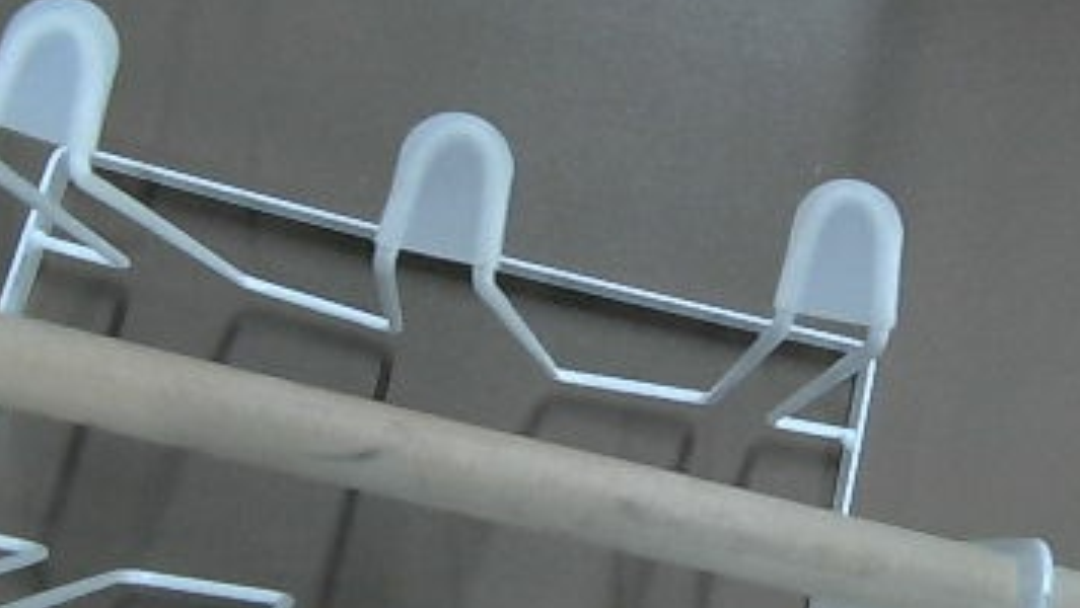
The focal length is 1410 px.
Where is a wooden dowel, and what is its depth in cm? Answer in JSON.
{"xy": [908, 576], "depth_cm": 21.2}
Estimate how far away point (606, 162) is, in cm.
40.1
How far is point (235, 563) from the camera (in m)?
0.37
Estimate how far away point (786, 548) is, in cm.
21.1
